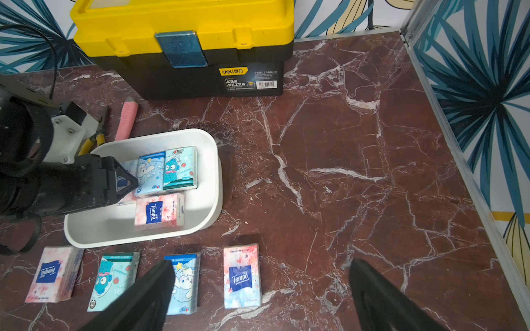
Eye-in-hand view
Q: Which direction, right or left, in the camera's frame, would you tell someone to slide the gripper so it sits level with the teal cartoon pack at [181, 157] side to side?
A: Left.
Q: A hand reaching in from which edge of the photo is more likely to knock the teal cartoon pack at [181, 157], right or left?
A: Left.
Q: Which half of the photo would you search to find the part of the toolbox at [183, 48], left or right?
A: Left.
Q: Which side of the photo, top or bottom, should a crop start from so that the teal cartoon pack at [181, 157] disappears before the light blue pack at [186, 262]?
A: Top.
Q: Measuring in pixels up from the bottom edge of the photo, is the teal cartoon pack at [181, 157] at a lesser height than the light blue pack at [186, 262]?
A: No.
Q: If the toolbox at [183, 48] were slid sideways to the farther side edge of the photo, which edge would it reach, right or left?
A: Right.
